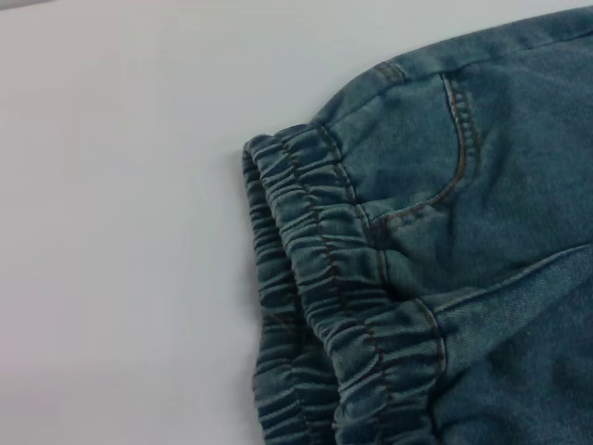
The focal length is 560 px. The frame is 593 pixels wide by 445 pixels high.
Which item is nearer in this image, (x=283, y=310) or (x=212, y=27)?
(x=283, y=310)

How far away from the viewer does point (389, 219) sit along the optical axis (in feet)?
0.906

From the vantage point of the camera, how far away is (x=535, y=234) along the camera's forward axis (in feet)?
0.908

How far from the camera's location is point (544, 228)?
278mm

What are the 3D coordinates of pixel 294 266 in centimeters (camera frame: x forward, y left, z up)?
(25.7, -0.2, -1.9)

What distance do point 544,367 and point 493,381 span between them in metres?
0.024

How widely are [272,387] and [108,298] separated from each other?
91 millimetres

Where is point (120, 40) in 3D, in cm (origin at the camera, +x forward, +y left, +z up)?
(35.3, 10.5, 11.5)

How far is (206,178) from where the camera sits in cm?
30.2

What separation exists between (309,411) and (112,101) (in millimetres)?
208

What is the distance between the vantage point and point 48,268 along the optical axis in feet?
0.927

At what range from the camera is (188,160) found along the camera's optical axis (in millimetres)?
308

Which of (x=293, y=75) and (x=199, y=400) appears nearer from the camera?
(x=199, y=400)

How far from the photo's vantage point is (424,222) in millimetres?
277

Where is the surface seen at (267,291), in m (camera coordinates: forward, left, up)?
(0.264, 0.011, -0.031)

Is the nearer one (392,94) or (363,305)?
(363,305)

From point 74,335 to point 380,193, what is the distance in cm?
16.2

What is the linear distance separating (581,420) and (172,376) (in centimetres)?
17.5

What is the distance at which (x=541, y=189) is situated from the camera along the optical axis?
28.8 centimetres

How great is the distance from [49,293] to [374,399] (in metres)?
0.163

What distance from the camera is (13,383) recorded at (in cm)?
25.7
